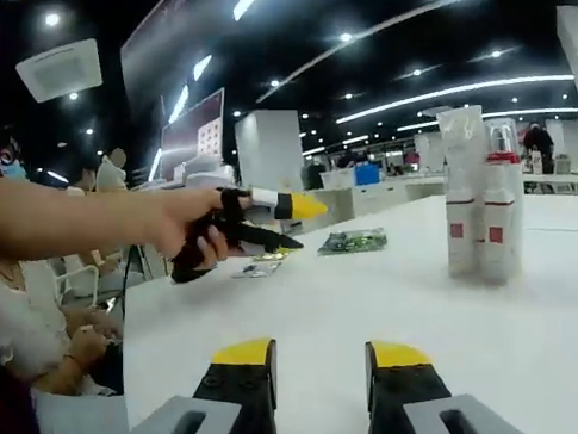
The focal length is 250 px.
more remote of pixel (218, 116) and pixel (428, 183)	pixel (428, 183)
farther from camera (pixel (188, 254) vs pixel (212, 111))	pixel (212, 111)
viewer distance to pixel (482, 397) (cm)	8.1
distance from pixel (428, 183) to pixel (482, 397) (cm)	281.8
